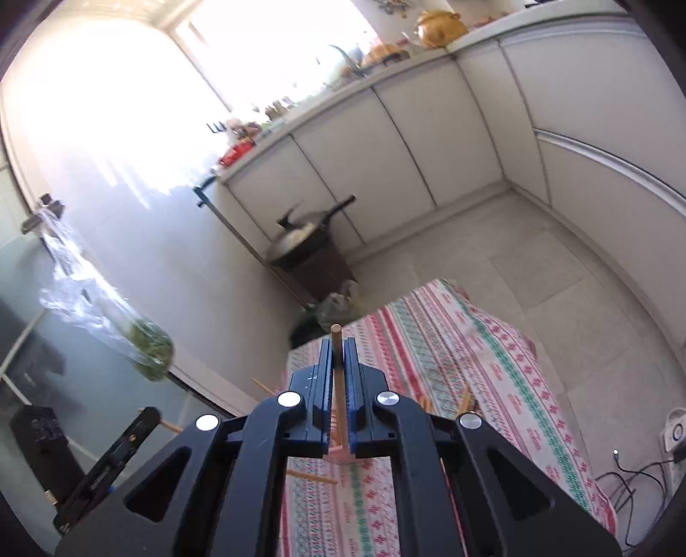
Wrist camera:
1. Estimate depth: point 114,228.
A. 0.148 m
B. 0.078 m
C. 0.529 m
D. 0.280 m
C. 0.529 m
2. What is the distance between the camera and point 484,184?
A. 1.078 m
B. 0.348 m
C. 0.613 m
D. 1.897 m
A. 1.078 m
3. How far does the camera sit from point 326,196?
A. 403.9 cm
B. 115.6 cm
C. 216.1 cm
B. 115.6 cm
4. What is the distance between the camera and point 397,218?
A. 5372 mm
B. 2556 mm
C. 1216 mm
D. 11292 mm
C. 1216 mm
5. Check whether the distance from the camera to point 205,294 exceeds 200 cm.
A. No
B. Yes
A. No
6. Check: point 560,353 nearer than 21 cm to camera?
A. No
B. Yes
A. No
